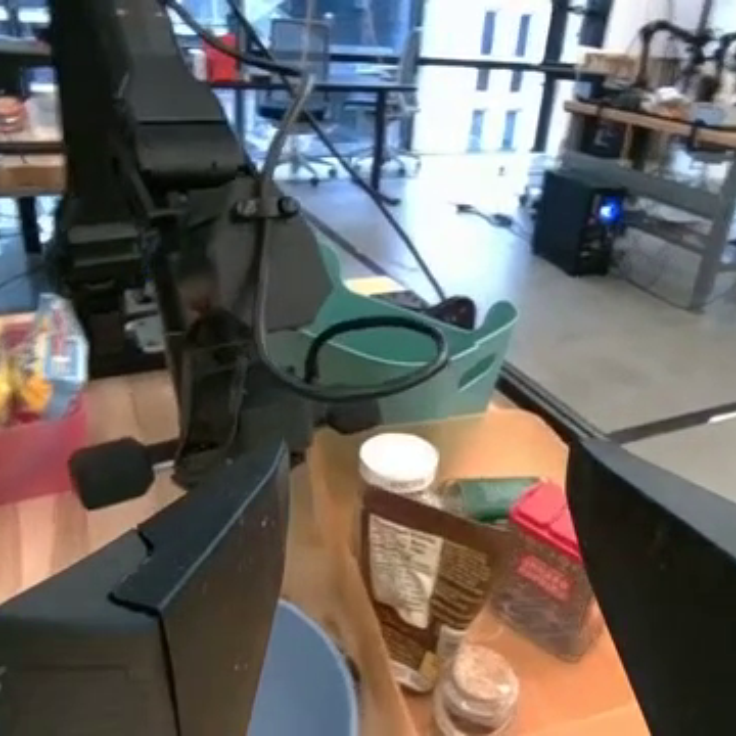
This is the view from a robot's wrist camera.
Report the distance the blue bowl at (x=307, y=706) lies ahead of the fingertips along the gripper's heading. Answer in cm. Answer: The blue bowl at (x=307, y=706) is 13.8 cm ahead.
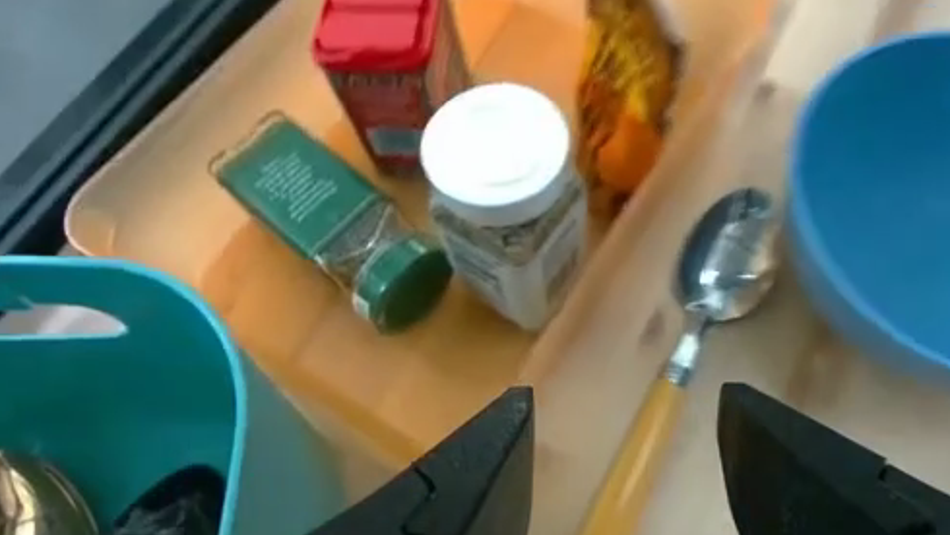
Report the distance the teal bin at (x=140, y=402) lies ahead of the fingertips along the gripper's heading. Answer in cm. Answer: The teal bin at (x=140, y=402) is 11.4 cm ahead.
